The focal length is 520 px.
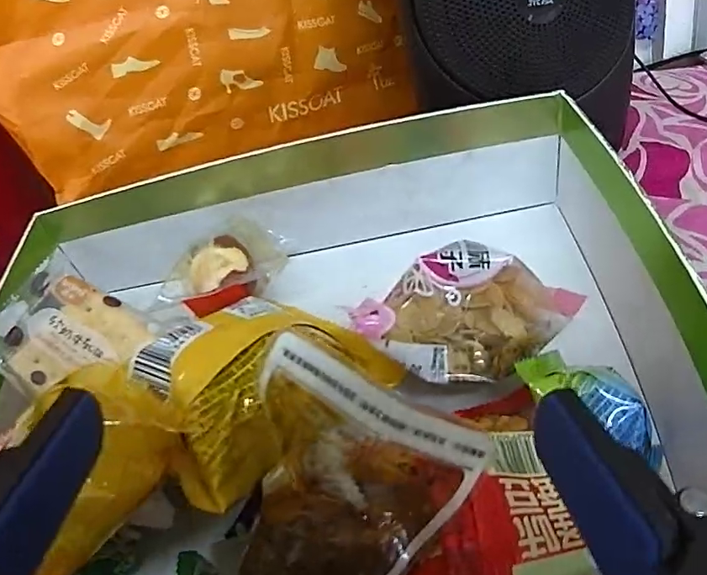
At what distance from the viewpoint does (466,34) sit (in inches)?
8.28

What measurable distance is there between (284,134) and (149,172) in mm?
90

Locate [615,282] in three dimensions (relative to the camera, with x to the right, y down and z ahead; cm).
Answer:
(11.2, -0.1, 20.1)

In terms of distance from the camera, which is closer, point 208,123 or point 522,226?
point 522,226

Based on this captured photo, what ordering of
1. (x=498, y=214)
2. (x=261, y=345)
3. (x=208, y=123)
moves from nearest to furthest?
(x=261, y=345), (x=498, y=214), (x=208, y=123)

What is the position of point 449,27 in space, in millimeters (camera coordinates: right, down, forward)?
(45, -115, 208)

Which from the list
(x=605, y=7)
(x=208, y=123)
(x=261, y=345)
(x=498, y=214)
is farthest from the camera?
(x=208, y=123)

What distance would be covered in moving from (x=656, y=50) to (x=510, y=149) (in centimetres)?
27.5

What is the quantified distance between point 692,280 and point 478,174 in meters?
0.128

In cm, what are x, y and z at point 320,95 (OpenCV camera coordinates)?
(-2.0, -12.2, 31.3)

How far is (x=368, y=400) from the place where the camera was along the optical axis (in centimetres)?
12.5

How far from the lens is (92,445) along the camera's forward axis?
0.318 feet

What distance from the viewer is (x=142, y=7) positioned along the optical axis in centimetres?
24.4

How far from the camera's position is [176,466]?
14.8cm

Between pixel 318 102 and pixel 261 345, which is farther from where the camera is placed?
pixel 318 102

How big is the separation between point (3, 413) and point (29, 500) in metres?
0.156

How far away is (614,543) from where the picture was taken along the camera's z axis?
73 mm

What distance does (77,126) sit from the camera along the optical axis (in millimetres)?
263

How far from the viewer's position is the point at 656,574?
60 mm

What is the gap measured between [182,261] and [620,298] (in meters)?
0.220

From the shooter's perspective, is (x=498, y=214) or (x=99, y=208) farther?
(x=498, y=214)

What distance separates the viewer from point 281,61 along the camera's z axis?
0.289m

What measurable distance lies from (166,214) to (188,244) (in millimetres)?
22
